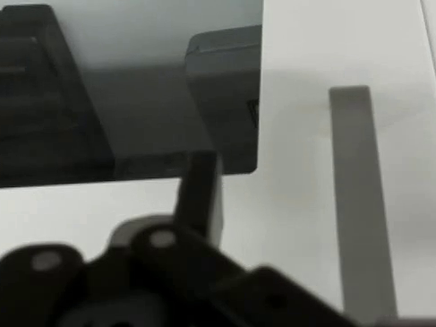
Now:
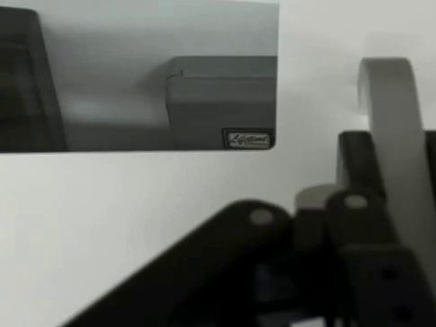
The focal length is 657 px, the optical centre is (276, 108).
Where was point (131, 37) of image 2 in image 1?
[144, 19]
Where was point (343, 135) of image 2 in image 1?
moved
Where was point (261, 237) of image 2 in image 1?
on the gripper
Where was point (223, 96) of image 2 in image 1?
[241, 66]
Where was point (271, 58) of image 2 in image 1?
hidden
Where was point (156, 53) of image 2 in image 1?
[172, 33]
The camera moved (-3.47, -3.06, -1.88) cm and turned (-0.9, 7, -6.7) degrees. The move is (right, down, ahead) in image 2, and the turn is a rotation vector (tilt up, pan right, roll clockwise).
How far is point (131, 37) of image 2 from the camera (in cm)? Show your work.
Match in image 1: (144, 19)
Lens distortion: small
With the camera's turn undone = (144, 19) rotated by (0.9, -7, 6.7) degrees = (70, -15)
Disparity in x = 70 − 131 = -61 px
Pixels from centre = 70 − 276 = -206 px
Depth = (focal length × move right − pixels from centre × move ahead) / disparity = (657 × (-3.47) − (-206) × (-1.88)) / (-61) = (-2279.79 − 387.28) / (-61) = -2667.07 / (-61) = 43.7 cm
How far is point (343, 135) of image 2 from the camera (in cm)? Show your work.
Match in image 1: it moved, so can't triangulate
Depth by eye ≈ 16.3 cm
